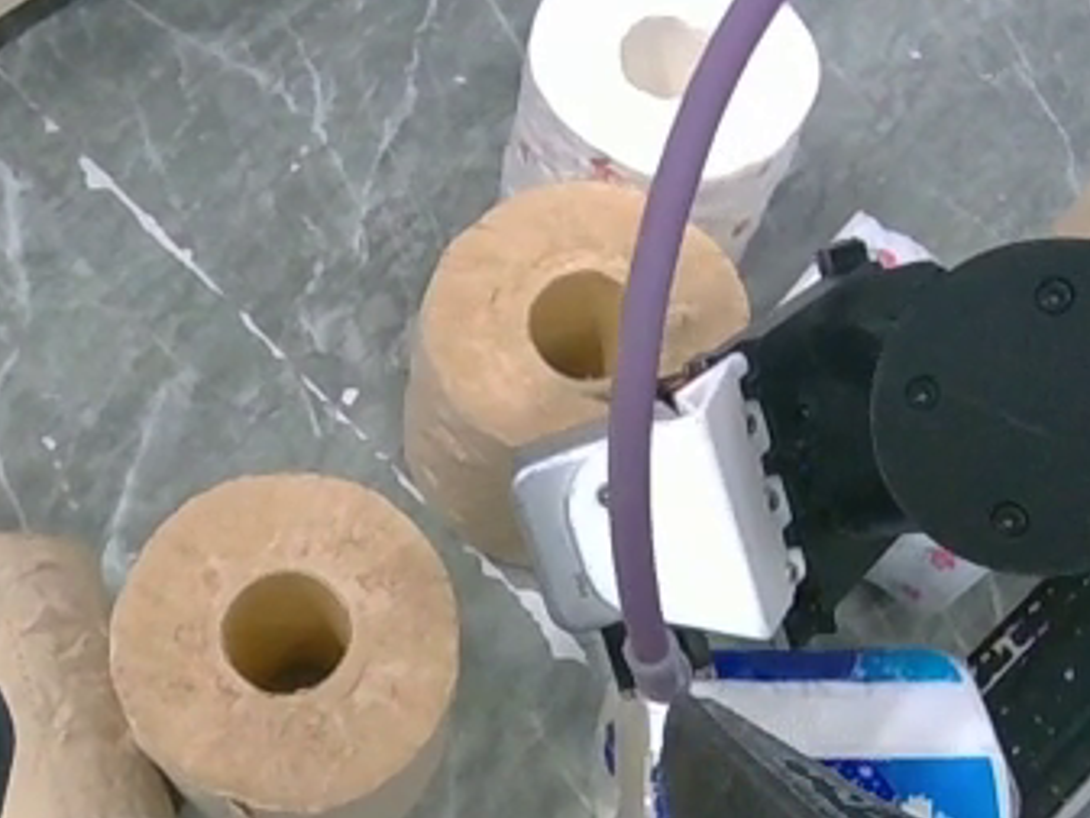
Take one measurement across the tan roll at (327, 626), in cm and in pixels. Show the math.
Actual span: about 11.0 cm
Endpoints: (173, 781), (420, 534)
Span in the image = sqrt((420 - 173)^2 + (781 - 534)^2) = 349 px
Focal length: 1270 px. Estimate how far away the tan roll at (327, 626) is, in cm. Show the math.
Distance from the camera = focal length * actual span / span in the image = 1270 * 11.0 / 349 = 40.0 cm
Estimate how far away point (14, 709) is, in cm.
39.6
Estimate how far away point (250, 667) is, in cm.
42.6
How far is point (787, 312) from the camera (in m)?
0.320
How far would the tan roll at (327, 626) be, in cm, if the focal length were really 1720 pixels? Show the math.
Distance from the camera = focal length * actual span / span in the image = 1720 * 11.0 / 349 = 54.2 cm
